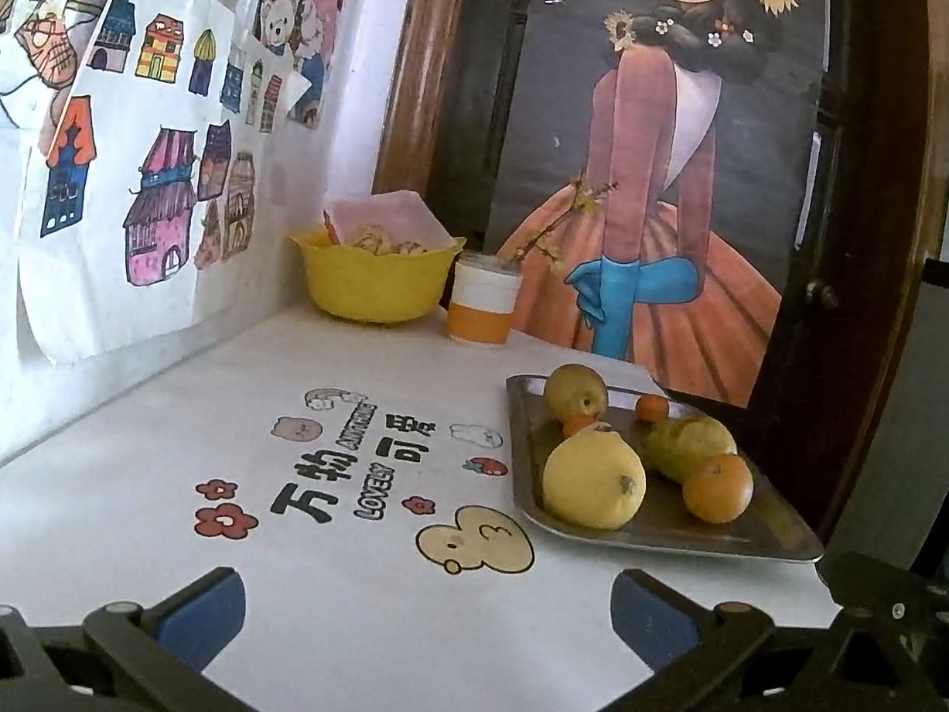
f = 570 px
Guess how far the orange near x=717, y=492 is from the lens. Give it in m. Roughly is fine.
The orange near x=717, y=492 sits about 0.32 m away.

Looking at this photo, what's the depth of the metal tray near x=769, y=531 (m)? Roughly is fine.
The camera is 0.33 m from the metal tray near x=769, y=531.

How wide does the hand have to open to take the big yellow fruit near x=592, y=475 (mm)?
53 mm or so.

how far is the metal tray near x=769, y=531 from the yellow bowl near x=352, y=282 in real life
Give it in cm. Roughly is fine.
The distance is about 49 cm.

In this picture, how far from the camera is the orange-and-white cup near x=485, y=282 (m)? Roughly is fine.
I'd say 0.64 m.

